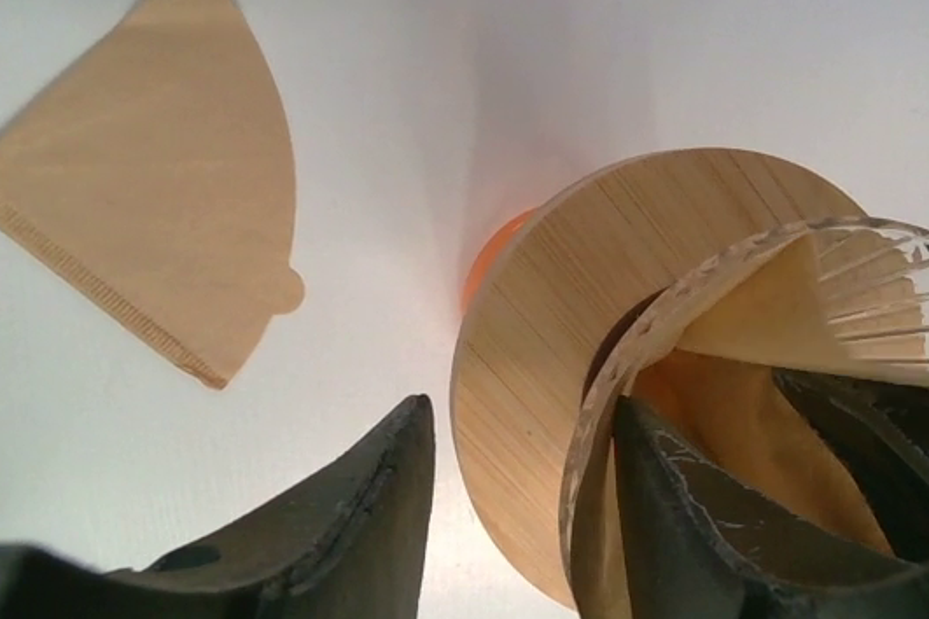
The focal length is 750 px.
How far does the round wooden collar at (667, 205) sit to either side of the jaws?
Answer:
Right 3.2 centimetres
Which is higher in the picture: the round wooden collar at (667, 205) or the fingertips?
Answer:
The round wooden collar at (667, 205)
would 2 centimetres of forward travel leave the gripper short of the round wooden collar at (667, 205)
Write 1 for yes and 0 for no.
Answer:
1
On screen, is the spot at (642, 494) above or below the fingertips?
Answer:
Below
